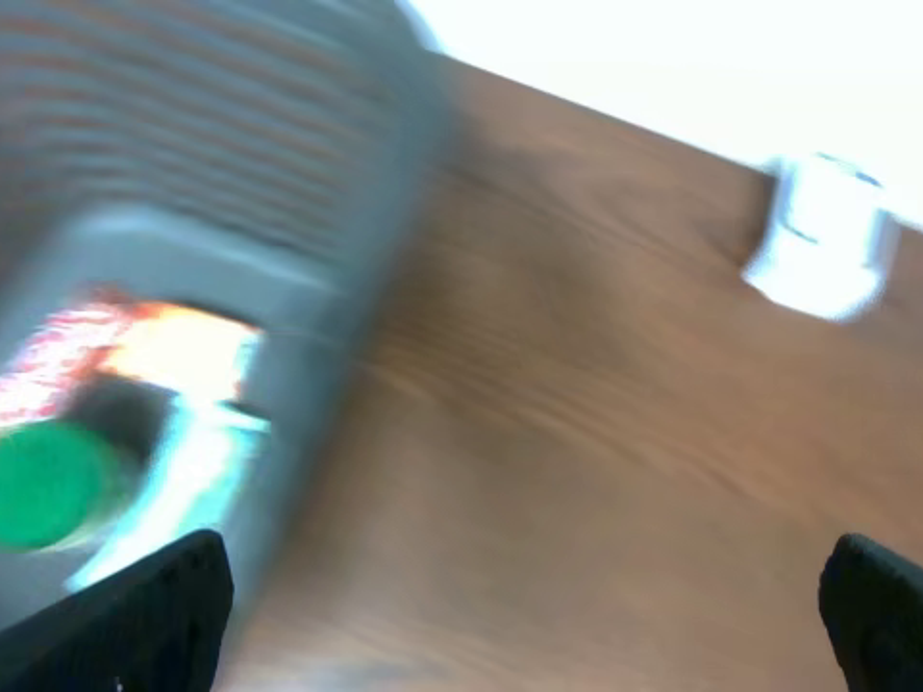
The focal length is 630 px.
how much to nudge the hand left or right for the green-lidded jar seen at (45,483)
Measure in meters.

From here, 0.249 m left.

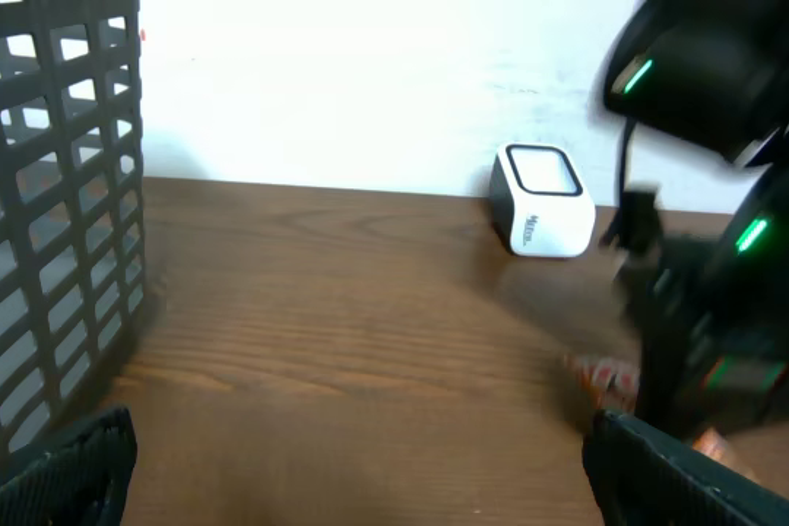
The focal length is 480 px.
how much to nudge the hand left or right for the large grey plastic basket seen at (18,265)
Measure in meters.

From here, 0.136 m left.

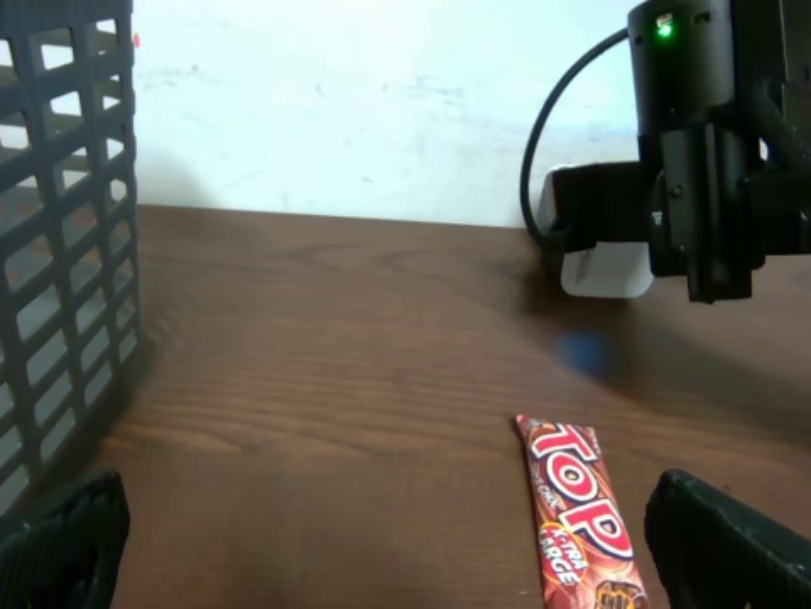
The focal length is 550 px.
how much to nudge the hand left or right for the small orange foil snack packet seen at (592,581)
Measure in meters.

From here, 0.096 m right.

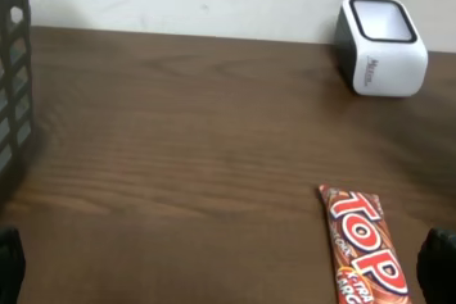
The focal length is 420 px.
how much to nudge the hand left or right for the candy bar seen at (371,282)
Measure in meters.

From here, 0.098 m right.

